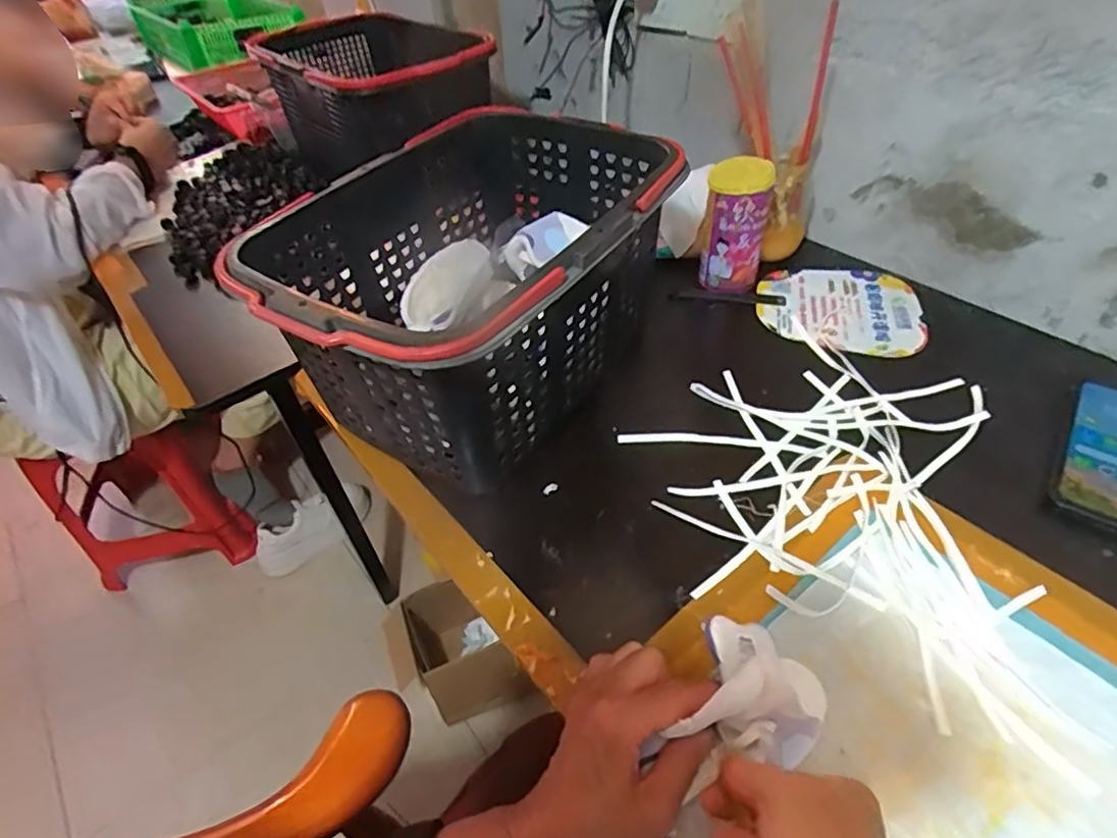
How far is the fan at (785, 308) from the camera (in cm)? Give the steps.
Edge pixels: (677, 295), (929, 337)
Real size ~ 27.8 cm
Apparent size = sqrt((929 - 677)**2 + (337 - 295)**2) = 255 px
Focal length ~ 600 px
Distance from the camera = focal length * real size / apparent size = 600 * 27.8 / 255 = 65.4 cm
